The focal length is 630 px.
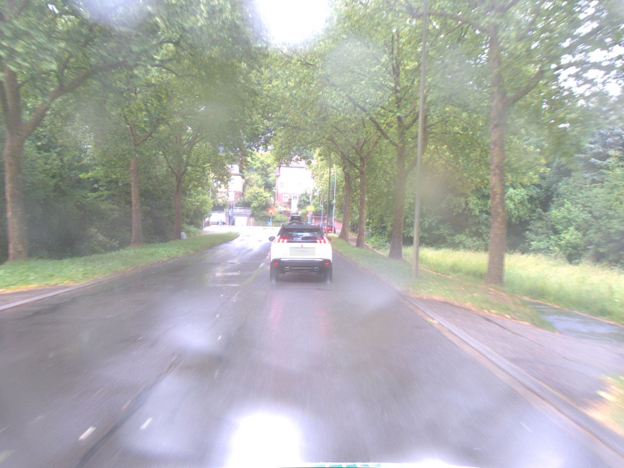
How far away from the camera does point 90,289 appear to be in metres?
14.6

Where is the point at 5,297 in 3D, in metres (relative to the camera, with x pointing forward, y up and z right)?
(12.87, -1.22, -6.19)

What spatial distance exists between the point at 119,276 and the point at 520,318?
1109 cm

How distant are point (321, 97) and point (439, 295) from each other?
20012 millimetres

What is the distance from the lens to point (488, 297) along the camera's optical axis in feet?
47.3

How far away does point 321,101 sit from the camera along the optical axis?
1259 inches

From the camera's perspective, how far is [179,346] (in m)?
7.94

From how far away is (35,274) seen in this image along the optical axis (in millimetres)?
16132

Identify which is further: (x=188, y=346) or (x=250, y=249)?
(x=250, y=249)

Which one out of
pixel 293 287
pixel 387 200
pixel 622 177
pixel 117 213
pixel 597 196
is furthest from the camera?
pixel 387 200

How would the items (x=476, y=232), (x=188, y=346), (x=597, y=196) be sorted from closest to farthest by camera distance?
(x=188, y=346) → (x=597, y=196) → (x=476, y=232)

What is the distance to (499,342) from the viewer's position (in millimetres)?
8659

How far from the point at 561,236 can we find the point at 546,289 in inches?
867

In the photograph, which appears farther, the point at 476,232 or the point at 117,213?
the point at 476,232

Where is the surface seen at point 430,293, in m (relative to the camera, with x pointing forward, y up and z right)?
(14.26, -1.29, 2.69)

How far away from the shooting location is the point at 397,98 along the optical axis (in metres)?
27.5

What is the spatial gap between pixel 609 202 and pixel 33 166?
115 feet

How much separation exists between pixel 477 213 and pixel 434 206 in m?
6.69

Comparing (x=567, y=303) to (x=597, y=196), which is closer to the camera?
(x=567, y=303)

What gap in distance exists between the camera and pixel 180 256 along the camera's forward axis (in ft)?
91.4

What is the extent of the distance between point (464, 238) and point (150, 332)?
2216 inches

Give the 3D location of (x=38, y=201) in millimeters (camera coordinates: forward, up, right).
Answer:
(30448, 1464, -13102)

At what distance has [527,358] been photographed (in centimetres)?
769
